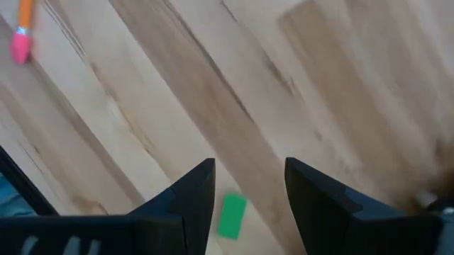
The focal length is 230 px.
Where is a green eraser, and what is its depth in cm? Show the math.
Position in the image: (231, 215)
Endpoints: (220, 213), (243, 218)
Apparent span = sqrt((243 - 220)**2 + (218 - 213)**2) = 24 px
Physical span ~ 2.1 cm
Distance = focal length * physical span / apparent span = 230 * 2.1 / 24 = 20.1 cm
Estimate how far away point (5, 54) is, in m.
0.205
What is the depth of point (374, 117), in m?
0.181
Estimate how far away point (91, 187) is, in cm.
22.8
